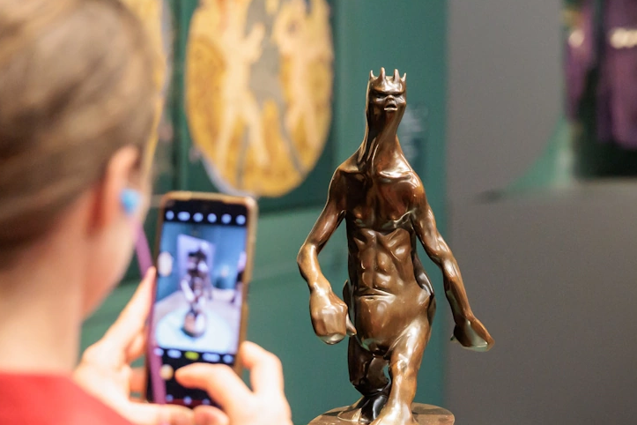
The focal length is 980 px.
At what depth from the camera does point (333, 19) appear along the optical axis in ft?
13.5

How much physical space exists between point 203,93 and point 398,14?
1.15 m

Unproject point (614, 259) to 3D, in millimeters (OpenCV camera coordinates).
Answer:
(1339, 212, 4491)

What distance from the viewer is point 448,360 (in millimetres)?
4389

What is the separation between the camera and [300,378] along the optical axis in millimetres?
4157

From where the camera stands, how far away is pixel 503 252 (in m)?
4.34

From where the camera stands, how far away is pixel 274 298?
3.95 metres

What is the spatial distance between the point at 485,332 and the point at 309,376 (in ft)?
7.43

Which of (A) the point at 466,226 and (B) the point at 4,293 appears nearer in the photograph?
(B) the point at 4,293

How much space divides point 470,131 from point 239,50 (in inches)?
43.0

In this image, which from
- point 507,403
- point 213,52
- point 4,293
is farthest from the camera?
point 507,403

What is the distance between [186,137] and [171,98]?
16cm

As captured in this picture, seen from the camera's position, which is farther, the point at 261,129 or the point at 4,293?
the point at 261,129

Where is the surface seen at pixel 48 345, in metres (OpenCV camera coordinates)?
(-0.22, 0.11, 0.79)

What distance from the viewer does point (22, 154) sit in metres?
0.72

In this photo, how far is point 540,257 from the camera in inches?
173

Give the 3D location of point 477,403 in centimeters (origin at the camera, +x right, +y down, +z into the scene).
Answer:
(71, 85, 442)

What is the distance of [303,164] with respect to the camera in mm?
4097

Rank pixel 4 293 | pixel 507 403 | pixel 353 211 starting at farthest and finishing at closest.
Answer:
pixel 507 403, pixel 353 211, pixel 4 293

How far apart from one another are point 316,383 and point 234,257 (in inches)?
117

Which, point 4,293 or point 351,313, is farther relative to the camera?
point 351,313

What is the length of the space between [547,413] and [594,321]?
0.47m

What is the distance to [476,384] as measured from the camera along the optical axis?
14.5 feet
